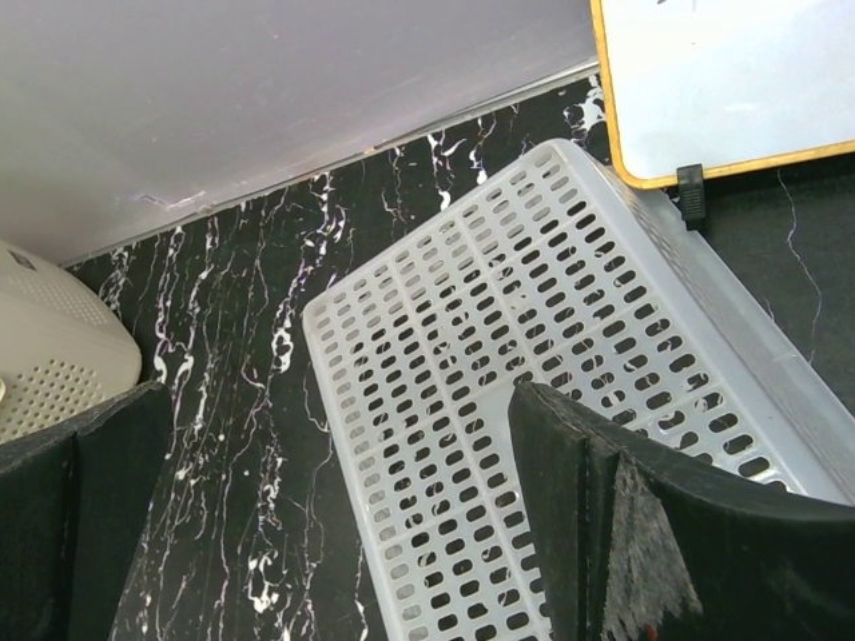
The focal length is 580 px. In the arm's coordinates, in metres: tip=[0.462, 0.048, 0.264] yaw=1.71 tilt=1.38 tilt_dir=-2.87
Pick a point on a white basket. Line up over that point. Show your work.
White basket: pixel (552, 286)
Where the gripper would land: (588, 512)
Offset right in the picture ≈ 0.025 m, after correcting for the viewing angle (in raw pixels, the point is left of the landing spot)
Offset up in the picture ≈ 0.093 m
Picture right, in the arm's axes = (cos(yaw), sin(yaw)) = (cos(1.71), sin(1.71)) = (-0.139, 0.990)
Picture up, in the arm's axes = (-sin(yaw), cos(yaw)) = (-0.990, -0.139)
Move = offset right × picture right + offset up × picture up = 0.025 × (-0.139, 0.990) + 0.093 × (-0.990, -0.139) = (-0.096, 0.012) m
Goal = tip + move = (0.462, 0.048) + (-0.096, 0.012) = (0.366, 0.060) m
Distance to move = √((-0.096)² + 0.012²) = 0.097 m
Lined up to begin with (within 0.02 m)? 0.097 ≥ 0.02, so no
